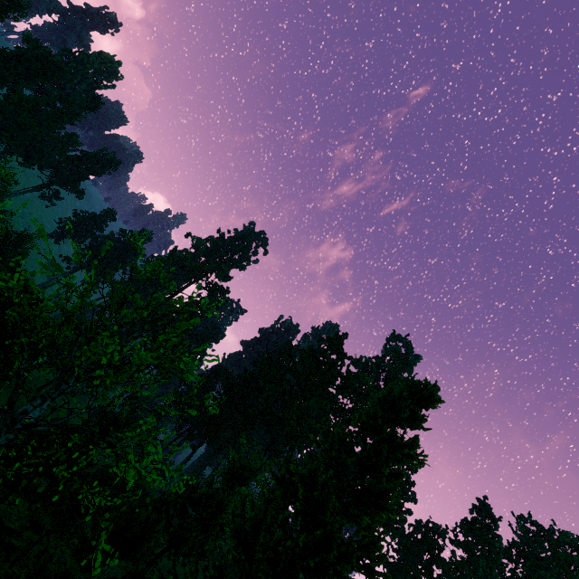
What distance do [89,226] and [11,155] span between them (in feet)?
64.7

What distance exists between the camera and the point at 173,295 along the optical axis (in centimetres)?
6450

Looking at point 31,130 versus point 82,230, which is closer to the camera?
point 31,130

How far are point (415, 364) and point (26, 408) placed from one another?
65.6m

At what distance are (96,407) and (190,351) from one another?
191ft

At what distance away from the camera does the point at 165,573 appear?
1153 inches

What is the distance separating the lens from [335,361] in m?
56.3

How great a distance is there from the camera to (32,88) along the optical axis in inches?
2608

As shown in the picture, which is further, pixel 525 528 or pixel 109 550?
pixel 525 528

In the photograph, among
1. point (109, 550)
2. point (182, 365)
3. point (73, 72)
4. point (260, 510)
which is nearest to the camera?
point (109, 550)

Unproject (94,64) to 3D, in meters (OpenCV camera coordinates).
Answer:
(-47.31, -54.55, 70.25)

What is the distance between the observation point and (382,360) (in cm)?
5966

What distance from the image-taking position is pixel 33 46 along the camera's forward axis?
2416 inches

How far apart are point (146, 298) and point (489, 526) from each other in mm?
84367

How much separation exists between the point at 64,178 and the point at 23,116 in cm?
1446

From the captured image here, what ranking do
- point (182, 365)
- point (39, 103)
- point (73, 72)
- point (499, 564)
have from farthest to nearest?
point (73, 72) → point (39, 103) → point (499, 564) → point (182, 365)

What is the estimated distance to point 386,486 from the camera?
45.8 ft

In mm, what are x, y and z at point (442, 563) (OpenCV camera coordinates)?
(26137, 46645, 49344)

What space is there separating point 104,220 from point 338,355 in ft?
229

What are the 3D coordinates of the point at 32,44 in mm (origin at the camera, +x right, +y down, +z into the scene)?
(-54288, -51617, 61062)

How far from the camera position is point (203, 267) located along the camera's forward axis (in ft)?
214

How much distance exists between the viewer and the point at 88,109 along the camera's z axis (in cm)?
6750
